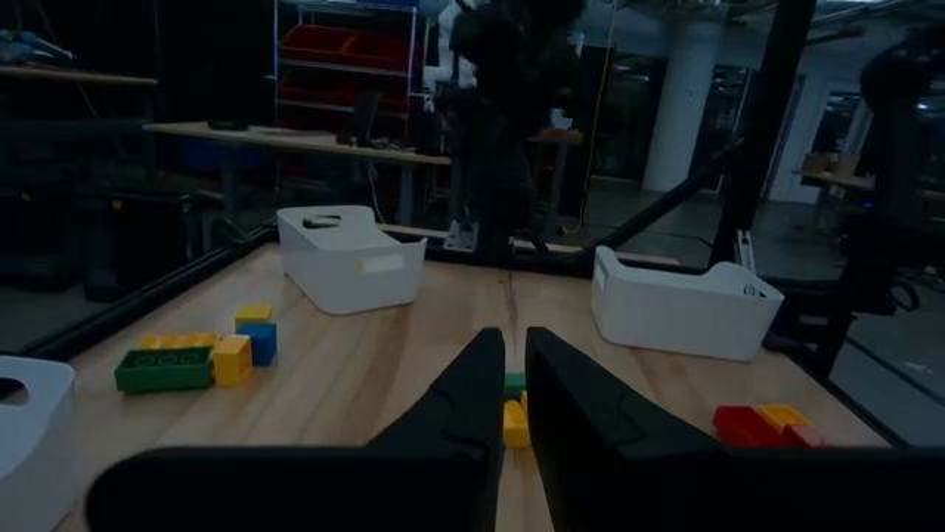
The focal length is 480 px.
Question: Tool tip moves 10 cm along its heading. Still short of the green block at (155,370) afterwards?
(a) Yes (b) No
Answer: (a)

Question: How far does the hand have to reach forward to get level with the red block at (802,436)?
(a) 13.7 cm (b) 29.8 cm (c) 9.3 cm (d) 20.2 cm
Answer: (d)

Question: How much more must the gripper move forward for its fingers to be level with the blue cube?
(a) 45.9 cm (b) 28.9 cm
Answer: (b)

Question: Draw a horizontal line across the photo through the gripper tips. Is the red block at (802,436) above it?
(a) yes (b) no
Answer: (b)

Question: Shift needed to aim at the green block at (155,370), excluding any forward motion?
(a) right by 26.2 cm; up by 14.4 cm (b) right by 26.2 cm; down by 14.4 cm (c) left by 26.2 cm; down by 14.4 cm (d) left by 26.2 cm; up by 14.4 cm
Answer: (c)

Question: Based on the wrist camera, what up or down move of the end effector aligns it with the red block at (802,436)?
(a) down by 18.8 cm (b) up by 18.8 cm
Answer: (a)

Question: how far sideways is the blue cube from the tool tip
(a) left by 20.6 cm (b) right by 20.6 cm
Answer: (a)

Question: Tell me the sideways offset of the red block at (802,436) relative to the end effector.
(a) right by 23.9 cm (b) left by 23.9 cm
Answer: (a)

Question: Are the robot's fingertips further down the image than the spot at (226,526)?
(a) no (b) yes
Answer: (a)

